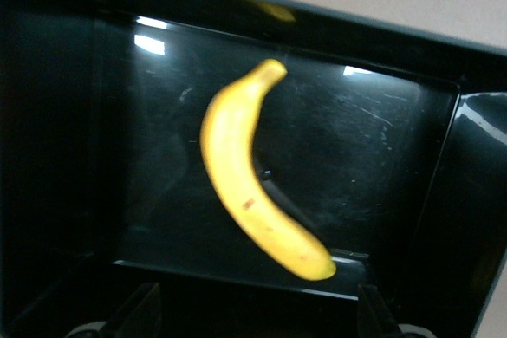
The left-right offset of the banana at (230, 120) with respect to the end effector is 0.027 metres to the left.
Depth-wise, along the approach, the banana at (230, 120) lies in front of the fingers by 0.095 metres.
